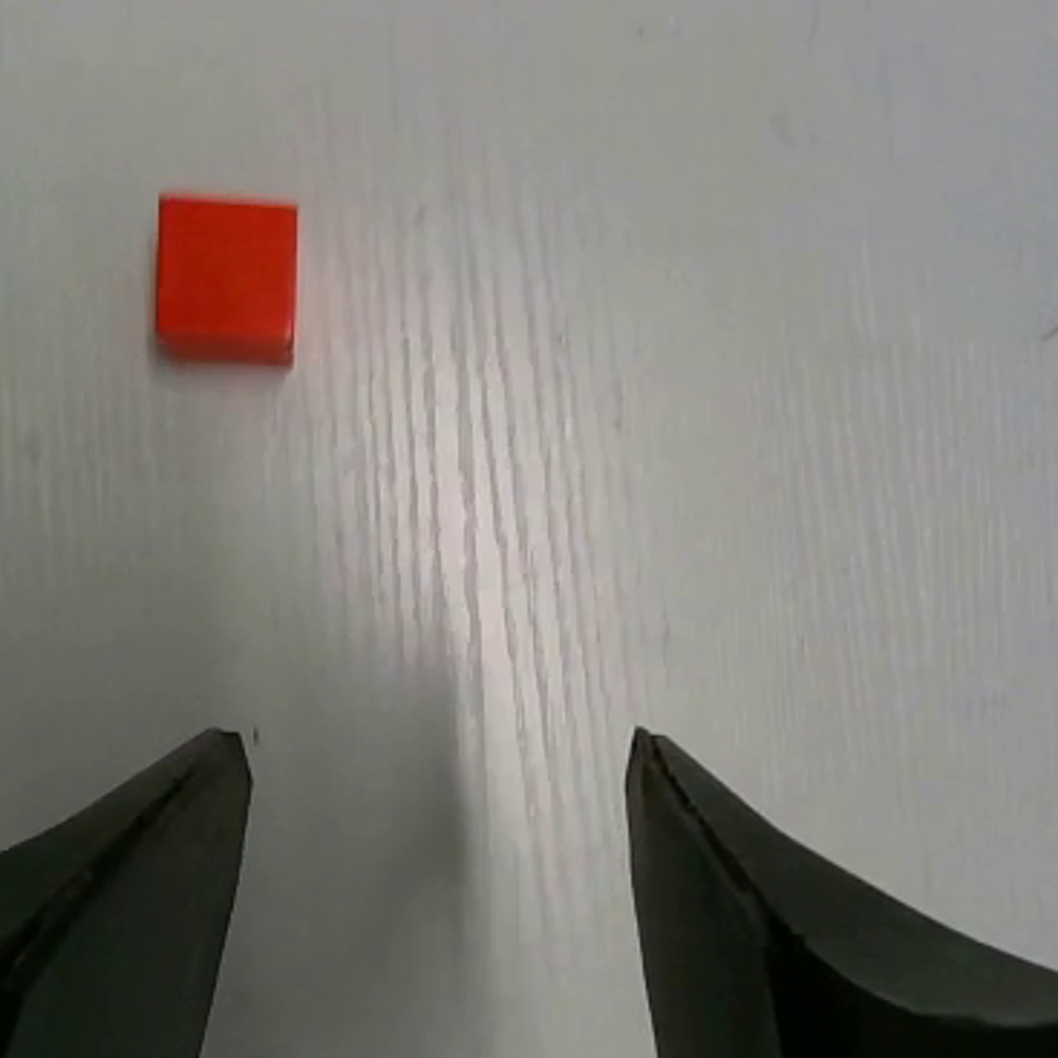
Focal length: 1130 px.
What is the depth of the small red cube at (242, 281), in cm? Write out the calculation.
Real span: about 2.4 cm
Opposite edges: (159, 278), (295, 283)
Span in pixels = sqrt((295 - 159)^2 + (283 - 278)^2) = 136 px
Distance from the camera = focal length * real span / span in pixels = 1130 * 2.4 / 136 = 19.9 cm
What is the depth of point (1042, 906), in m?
0.26
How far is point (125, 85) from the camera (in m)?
0.22
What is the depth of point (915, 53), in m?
0.25
